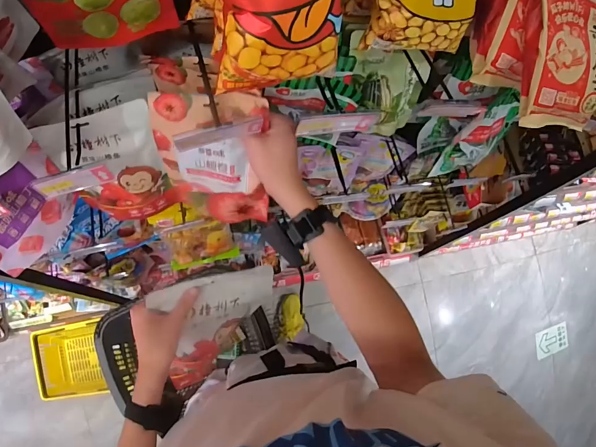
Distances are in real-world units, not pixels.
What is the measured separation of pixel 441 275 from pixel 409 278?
17.0cm

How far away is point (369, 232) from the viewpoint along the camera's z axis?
147.9 cm

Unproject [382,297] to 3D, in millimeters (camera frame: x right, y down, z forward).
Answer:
(102, 82, 433)

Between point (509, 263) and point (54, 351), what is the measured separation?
2.189 metres

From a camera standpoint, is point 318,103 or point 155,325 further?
point 318,103

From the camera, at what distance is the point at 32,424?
122.3 centimetres

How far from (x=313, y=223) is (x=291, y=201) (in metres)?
0.041

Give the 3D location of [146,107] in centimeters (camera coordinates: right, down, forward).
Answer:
(-18.8, -16.0, 45.5)

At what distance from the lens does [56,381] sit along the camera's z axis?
1188 mm

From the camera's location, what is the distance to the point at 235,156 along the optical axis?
516 millimetres

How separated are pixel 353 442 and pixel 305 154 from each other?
649 millimetres

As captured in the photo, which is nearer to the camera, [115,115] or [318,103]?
[115,115]

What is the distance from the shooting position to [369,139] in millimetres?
832

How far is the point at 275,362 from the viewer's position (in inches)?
22.69

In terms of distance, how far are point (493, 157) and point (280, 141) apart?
2.225ft

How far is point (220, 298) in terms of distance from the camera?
537 mm

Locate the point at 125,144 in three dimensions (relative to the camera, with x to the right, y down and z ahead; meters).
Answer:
(-0.238, -0.122, 0.495)

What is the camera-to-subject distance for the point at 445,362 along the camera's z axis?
1592 millimetres

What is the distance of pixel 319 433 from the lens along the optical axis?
10.72 inches

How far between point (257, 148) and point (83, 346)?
1409mm
